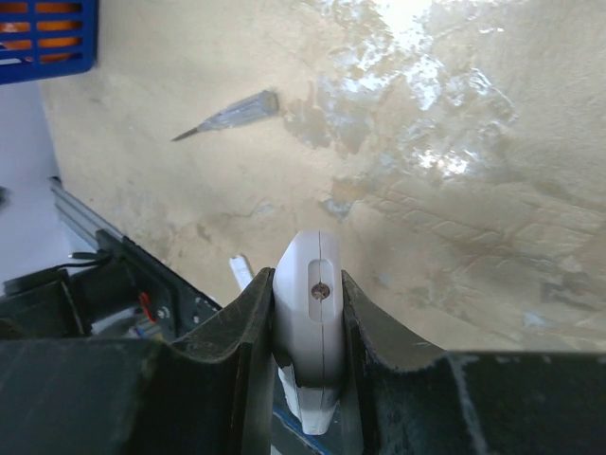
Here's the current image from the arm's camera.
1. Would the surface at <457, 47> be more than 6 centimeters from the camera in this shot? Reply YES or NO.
YES
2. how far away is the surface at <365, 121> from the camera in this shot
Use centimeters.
18.5 centimeters.
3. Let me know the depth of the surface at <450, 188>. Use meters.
Approximately 0.167 meters.
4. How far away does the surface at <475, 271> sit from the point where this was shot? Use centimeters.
Somewhere near 17.1 centimeters.
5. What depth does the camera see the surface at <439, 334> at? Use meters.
About 0.194 meters.
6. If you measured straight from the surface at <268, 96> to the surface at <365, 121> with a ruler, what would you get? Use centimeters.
roughly 6.5 centimeters
